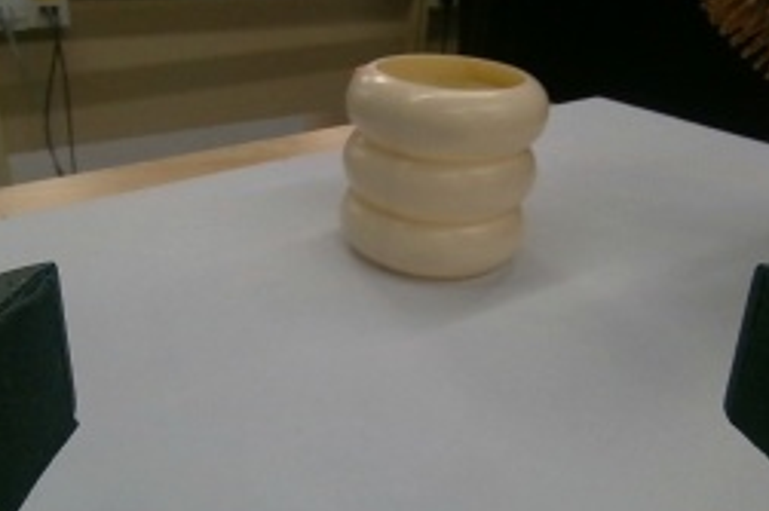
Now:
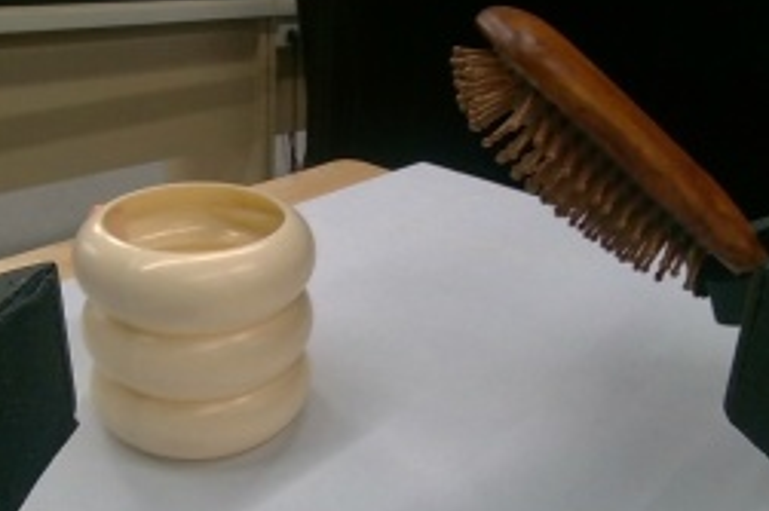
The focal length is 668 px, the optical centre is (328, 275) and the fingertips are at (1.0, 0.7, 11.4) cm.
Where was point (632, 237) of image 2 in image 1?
out of view
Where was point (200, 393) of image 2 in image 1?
[443, 216]
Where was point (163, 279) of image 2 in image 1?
[429, 109]
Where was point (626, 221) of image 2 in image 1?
out of view
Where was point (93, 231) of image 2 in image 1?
[370, 71]
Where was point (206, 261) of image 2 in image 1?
[464, 97]
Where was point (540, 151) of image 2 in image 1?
out of view
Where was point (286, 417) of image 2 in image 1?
[502, 256]
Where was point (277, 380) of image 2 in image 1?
[503, 218]
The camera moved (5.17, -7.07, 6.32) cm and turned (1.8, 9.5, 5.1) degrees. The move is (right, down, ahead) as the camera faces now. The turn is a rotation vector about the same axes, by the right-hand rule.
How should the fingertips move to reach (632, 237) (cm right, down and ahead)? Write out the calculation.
Same point in image 1: out of view, so can't triangulate
Estimated depth ≈ 23.0 cm
Right of the camera = (x − centre x) × depth ÷ focal length = (632 − 328) × 23.0 ÷ 668 = 10.5 cm
Down from the camera = (y − centre y) × depth ÷ focal length = (237 − 275) × 23.0 ÷ 668 = -1.3 cm
Offset = (right, down, depth) − fingertips = (10.5, -1.3, 23.0) − (1.0, 0.7, 11.4) = (9.5, -2.0, 11.6) cm
Between the fingers? no
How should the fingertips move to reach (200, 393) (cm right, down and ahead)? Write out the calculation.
Same point in image 1: (443, 216)
Lens distortion: small
Corrected for the turn = (443, 216) rotated by (-1.8, -9.5, -5.1) degrees = (326, 233)
Shift in y = 233 − 393 = -160 px
Pixels from centre = 233 − 275 = -42 px
Depth = (focal length × move down − pixels from centre × move ahead) ÷ shift = (668 × (-7.07) − (-42) × 6.32) ÷ (-160) = (-4722.76 − (-265.44)) ÷ (-160) = -4457.32 ÷ (-160) = 27.9 cm
Right of the camera = (x − centre x) × depth ÷ focal length = (200 − 328) × 27.9 ÷ 668 = -5.3 cm
Down from the camera = (y − centre y) × depth ÷ focal length = (393 − 275) × 27.9 ÷ 668 = 4.9 cm
Offset = (right, down, depth) − fingertips = (-5.3, 4.9, 27.9) − (1.0, 0.7, 11.4) = (-6.3, 4.2, 16.5) cm
Between the fingers? no
